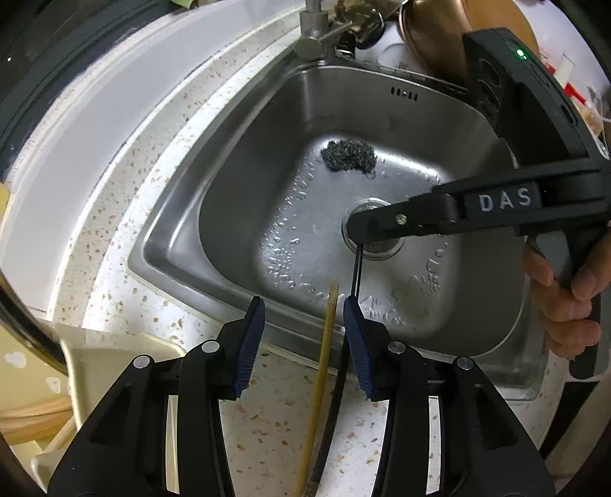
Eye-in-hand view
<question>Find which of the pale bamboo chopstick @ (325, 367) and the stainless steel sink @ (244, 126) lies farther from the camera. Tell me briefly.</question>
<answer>Looks like the stainless steel sink.</answer>
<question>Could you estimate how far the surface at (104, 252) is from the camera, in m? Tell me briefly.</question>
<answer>Approximately 0.189 metres.</answer>
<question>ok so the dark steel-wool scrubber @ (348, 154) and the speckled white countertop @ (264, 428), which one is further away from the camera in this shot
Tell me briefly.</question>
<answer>The dark steel-wool scrubber, I'd say.</answer>
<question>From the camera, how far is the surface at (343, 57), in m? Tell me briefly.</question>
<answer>0.302 metres.</answer>
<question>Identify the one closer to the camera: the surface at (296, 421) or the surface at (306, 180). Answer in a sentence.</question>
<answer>The surface at (296, 421) is closer.</answer>
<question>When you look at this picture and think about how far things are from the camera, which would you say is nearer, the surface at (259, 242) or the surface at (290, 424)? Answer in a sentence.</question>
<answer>The surface at (290, 424) is closer to the camera.</answer>
